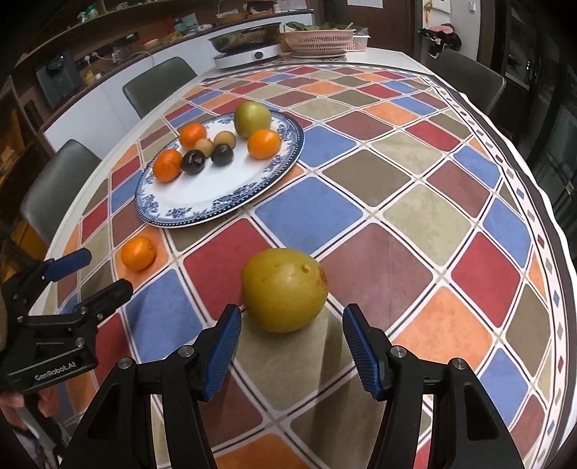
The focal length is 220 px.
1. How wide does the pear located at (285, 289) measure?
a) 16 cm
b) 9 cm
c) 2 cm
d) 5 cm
d
